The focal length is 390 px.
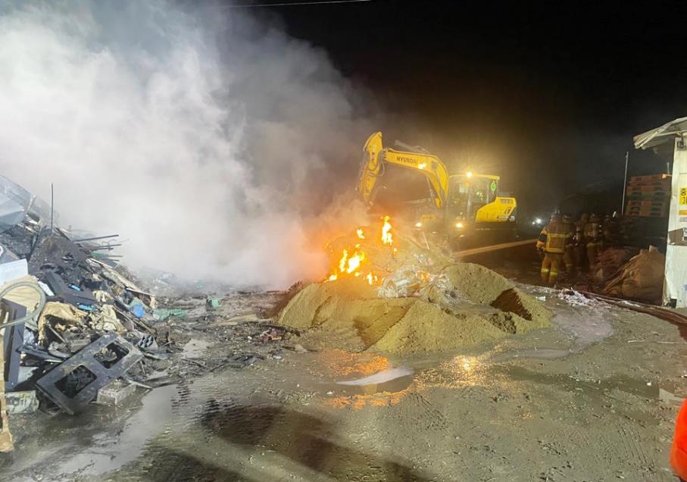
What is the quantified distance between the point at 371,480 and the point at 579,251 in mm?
13677

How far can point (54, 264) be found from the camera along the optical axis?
22.6 feet

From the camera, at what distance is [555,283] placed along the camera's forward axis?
1244cm

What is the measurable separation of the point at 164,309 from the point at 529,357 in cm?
727

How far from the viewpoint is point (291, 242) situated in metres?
13.7

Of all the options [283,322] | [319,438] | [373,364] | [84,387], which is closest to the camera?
[319,438]

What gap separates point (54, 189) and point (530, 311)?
14.0 m

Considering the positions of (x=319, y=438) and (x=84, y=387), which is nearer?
(x=319, y=438)

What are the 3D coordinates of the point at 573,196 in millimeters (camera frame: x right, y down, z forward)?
(14676, -2824, 24734)

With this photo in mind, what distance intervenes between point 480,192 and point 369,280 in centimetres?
1140

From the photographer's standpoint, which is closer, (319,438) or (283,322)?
(319,438)

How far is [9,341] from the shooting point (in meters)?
4.36

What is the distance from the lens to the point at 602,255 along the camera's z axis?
40.5 feet

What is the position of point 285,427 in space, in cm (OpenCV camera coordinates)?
(-58, 185, 385)

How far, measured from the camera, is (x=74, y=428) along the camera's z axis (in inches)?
151

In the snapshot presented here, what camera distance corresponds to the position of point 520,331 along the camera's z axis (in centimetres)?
676

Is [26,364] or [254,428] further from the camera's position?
[26,364]

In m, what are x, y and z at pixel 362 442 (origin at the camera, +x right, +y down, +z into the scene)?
(0.17, 1.85, 3.58)

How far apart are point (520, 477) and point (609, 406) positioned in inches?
72.7

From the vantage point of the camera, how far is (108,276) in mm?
8203

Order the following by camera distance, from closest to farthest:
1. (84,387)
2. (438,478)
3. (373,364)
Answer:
(438,478) → (84,387) → (373,364)

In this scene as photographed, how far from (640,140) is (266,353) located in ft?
30.0

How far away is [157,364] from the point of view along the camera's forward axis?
5.50 metres
